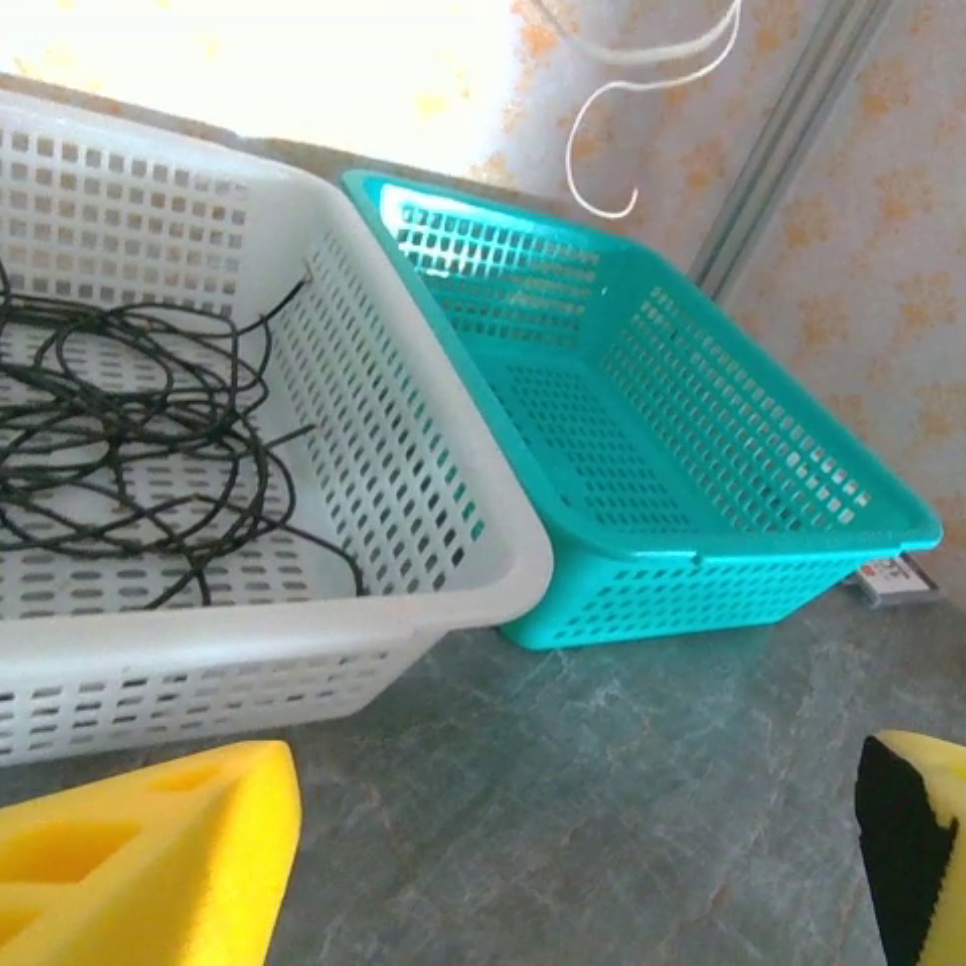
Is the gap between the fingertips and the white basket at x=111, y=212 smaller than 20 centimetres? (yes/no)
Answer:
no
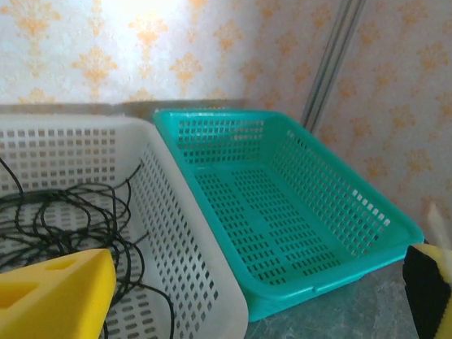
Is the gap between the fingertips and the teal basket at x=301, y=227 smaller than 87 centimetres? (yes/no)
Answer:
yes
